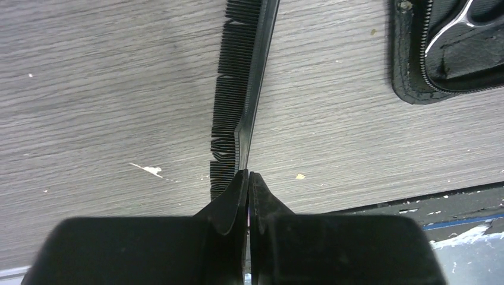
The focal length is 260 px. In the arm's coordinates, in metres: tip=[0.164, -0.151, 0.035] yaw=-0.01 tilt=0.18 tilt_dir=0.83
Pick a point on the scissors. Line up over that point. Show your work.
Scissors: at (462, 18)
Where the gripper would land: (242, 147)
Error right in the picture: about 0.098 m
Error up in the picture: about 0.080 m
Picture right, in the arm's axes = (cos(yaw), sin(yaw)) = (cos(-0.01), sin(-0.01)) = (1.000, -0.010)
Picture up, in the arm's axes = (-sin(yaw), cos(yaw)) = (0.010, 1.000)
Move = error right * picture right + error up * picture up = 0.098 * (1.000, -0.010) + 0.080 * (0.010, 1.000) = (0.099, 0.079) m
New position = tip + move = (0.164, -0.151) + (0.099, 0.079) = (0.263, -0.072) m
Length of the move = sqrt(0.099^2 + 0.079^2) = 0.127 m
Lined up before moving (within 0.02 m)? 0.127 >= 0.02, so no
